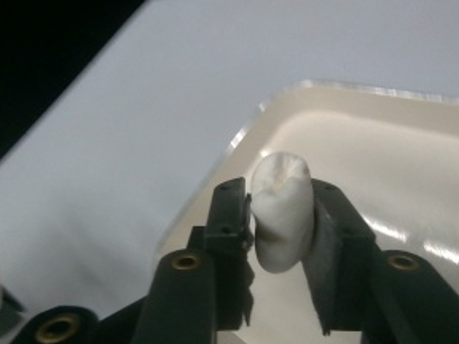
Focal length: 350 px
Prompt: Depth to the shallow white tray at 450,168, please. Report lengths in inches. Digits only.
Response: 6.2

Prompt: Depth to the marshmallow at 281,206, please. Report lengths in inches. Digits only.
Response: 3.4

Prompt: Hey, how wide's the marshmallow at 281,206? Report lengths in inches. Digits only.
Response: 0.6

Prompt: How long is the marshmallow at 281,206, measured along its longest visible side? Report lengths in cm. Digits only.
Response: 3.2

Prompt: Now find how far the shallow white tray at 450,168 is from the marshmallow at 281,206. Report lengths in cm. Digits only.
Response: 11.4

